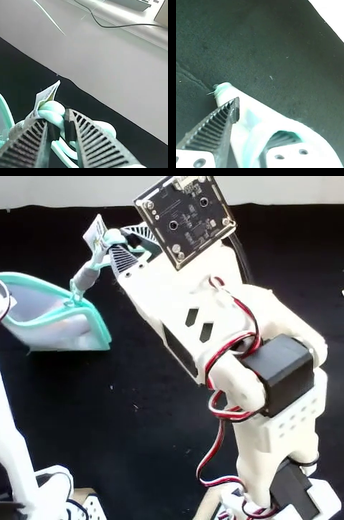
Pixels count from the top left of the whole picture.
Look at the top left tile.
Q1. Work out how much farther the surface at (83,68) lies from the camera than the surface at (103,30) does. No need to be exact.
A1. 0.10 m

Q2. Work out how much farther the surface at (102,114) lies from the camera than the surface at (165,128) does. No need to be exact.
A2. 0.10 m

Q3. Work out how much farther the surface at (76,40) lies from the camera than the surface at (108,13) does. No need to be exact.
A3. 0.13 m

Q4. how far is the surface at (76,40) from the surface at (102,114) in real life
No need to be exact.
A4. 0.25 m

